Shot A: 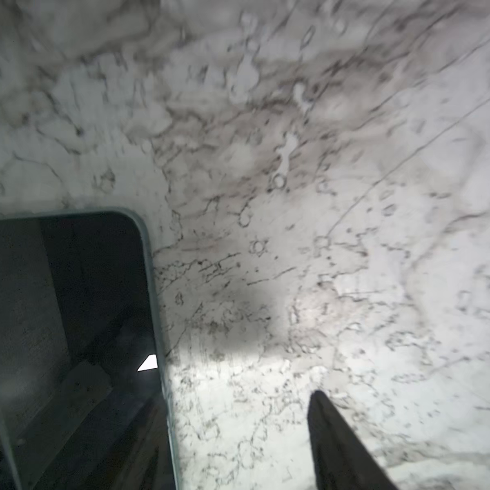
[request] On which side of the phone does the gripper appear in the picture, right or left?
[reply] right
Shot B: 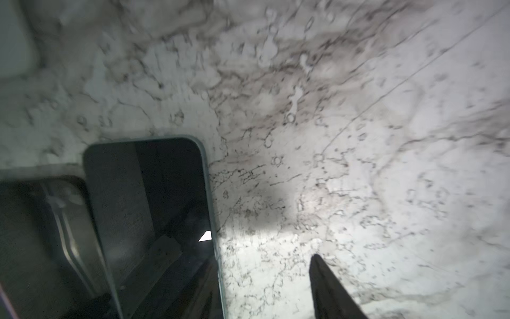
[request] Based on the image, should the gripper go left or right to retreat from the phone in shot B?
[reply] right
